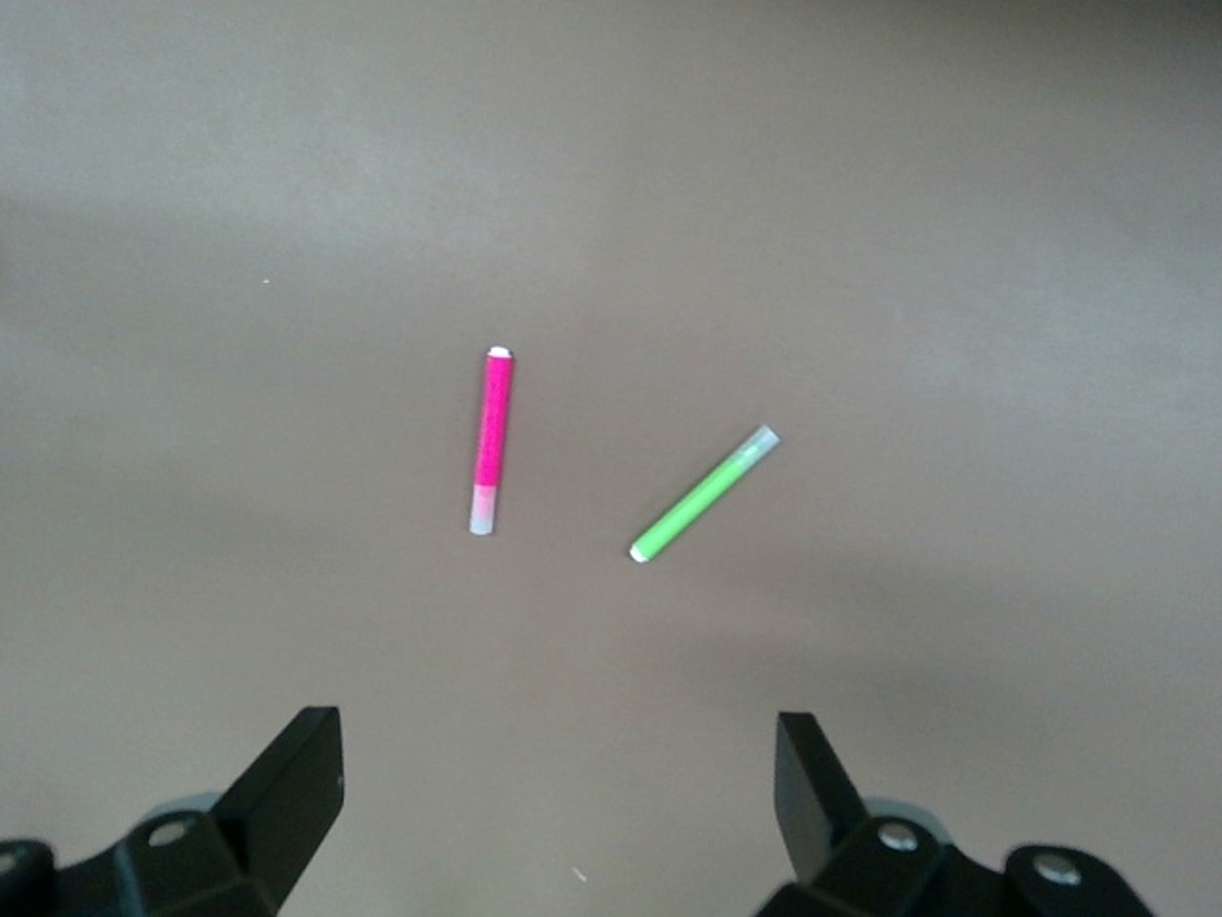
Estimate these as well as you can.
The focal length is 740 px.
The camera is 522 millimetres above the table.
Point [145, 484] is 0 millimetres above the table.
